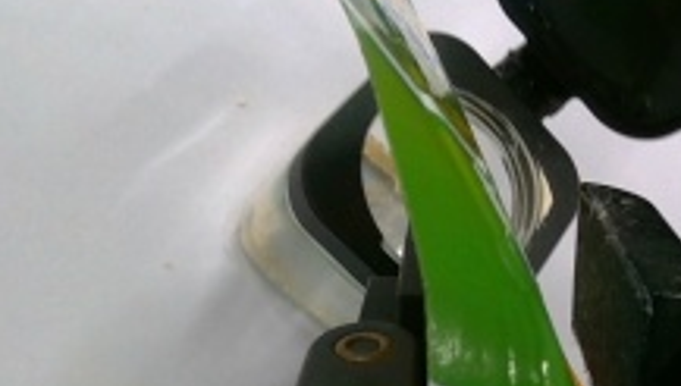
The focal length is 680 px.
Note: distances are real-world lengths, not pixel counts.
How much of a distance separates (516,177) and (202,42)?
130mm

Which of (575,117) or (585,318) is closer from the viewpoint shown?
(585,318)

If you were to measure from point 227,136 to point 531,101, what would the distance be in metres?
0.112

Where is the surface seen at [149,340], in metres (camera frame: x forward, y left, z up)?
(0.234, 0.061, -0.049)

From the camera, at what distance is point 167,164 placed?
0.249 m

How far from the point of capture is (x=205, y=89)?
0.260 metres

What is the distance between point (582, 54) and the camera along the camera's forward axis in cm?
19.2

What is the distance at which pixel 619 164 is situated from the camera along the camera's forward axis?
12.60 inches

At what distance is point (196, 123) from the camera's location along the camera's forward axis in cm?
25.6

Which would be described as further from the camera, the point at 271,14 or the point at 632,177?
the point at 632,177

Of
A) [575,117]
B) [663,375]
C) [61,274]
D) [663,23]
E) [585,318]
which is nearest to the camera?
[663,375]

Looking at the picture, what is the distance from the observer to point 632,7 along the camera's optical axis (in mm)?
172

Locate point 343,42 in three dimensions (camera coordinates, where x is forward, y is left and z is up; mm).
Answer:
(284, -3, 61)

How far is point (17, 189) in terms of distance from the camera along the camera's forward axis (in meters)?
0.232

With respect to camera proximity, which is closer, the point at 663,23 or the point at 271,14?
the point at 663,23

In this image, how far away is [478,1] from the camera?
31.2cm

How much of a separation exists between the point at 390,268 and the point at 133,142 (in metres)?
0.112

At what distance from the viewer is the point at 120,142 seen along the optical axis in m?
0.246

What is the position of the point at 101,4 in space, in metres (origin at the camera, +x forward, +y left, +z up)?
(0.254, 0.080, 0.064)

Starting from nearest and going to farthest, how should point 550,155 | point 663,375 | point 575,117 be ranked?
point 663,375
point 550,155
point 575,117

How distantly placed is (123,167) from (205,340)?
0.064 m

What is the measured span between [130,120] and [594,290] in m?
0.192
